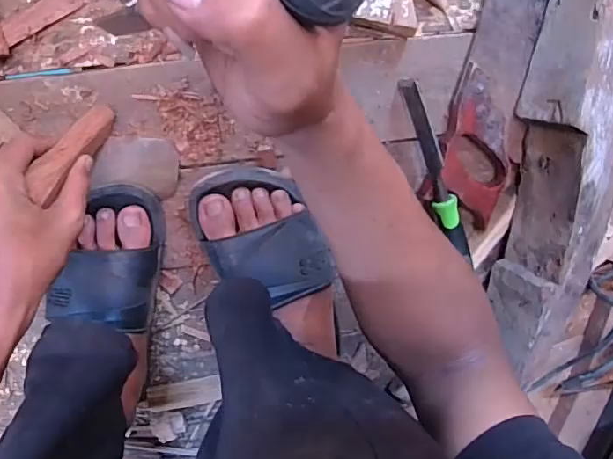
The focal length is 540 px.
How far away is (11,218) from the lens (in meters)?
0.327

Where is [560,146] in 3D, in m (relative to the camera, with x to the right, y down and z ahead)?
(0.270, -0.070, 0.519)

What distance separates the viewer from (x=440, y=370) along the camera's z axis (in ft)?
1.195

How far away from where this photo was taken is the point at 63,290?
479 mm

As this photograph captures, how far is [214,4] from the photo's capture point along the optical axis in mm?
147

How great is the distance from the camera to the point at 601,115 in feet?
1.589

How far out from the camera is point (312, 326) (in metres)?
0.519

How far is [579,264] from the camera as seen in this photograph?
52.7cm

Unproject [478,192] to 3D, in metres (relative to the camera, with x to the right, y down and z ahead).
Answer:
(0.190, -0.033, 0.574)

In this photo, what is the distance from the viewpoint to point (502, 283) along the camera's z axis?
23.16 inches

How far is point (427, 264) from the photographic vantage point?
1.033 feet

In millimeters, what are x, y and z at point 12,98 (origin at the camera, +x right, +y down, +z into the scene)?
(-277, -119, 448)
